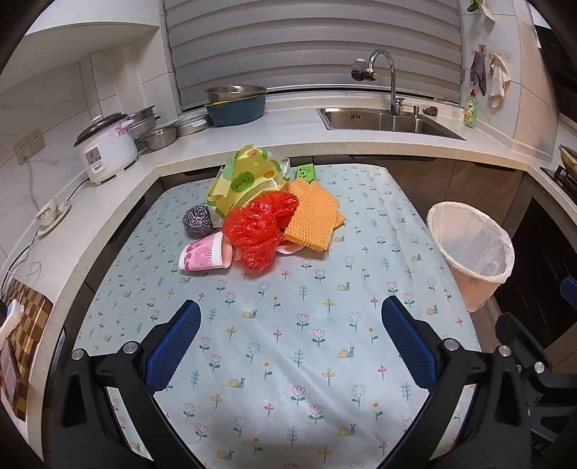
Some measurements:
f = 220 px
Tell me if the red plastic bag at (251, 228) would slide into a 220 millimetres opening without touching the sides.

Yes.

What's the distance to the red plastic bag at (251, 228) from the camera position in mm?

Approximately 307 millimetres.

